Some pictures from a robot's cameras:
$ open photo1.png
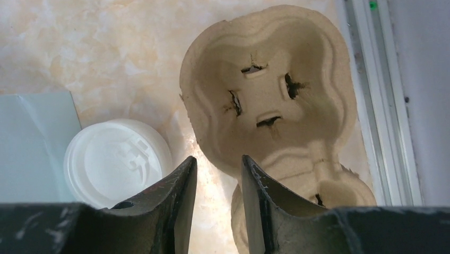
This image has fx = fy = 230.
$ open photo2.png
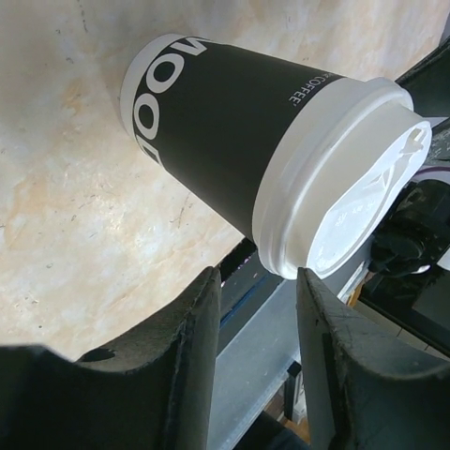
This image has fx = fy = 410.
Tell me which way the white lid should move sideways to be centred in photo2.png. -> left
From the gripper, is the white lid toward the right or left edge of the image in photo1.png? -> left
